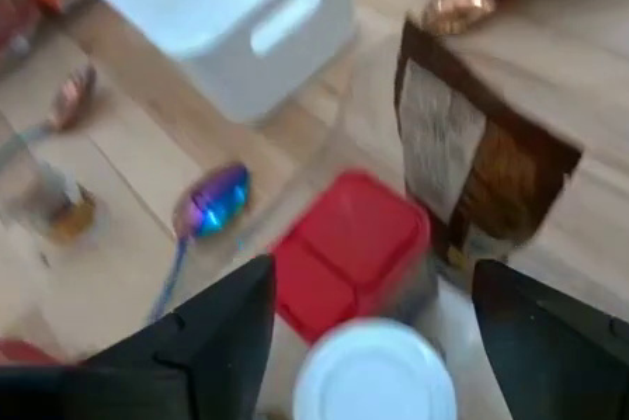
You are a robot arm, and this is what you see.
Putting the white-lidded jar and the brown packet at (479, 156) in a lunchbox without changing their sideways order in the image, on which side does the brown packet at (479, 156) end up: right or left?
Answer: right
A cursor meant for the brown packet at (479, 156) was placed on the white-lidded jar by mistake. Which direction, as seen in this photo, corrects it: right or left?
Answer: right
